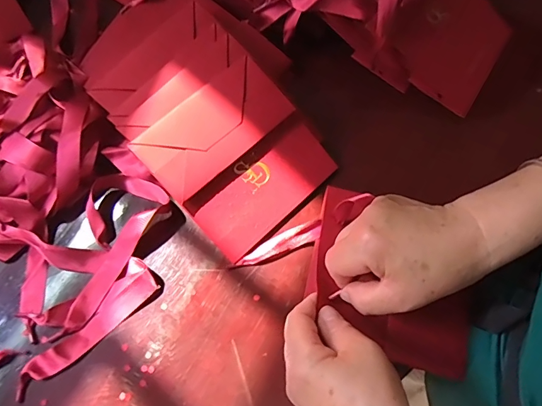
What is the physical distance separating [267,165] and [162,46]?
154 millimetres

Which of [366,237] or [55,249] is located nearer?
[366,237]

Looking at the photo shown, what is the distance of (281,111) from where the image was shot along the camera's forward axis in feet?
1.261

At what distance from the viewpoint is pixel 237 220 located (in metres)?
0.376

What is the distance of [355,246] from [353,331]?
2.26 inches

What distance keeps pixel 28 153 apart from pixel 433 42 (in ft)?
1.379

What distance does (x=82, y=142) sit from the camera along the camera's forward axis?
1.291ft

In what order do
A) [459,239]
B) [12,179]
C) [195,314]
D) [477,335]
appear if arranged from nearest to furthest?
[459,239] → [477,335] → [195,314] → [12,179]

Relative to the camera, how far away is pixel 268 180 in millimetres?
387

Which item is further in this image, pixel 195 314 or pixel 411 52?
pixel 411 52

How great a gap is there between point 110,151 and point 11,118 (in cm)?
9.9

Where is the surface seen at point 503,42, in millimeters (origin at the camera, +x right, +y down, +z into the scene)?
(258, -178, 459)

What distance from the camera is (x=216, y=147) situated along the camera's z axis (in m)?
0.369

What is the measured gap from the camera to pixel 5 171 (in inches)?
15.59

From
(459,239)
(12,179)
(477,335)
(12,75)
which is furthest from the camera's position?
(12,75)

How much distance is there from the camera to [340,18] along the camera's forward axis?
426 millimetres

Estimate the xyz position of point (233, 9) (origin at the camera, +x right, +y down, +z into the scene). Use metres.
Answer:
(-0.042, -0.219, 0.467)

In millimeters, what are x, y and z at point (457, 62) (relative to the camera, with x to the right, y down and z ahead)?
(197, -148, 437)

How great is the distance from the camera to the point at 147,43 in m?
0.402

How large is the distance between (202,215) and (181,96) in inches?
4.36

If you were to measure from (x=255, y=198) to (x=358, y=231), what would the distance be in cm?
12.5

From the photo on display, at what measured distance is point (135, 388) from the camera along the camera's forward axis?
0.336m

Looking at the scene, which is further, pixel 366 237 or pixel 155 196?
pixel 155 196
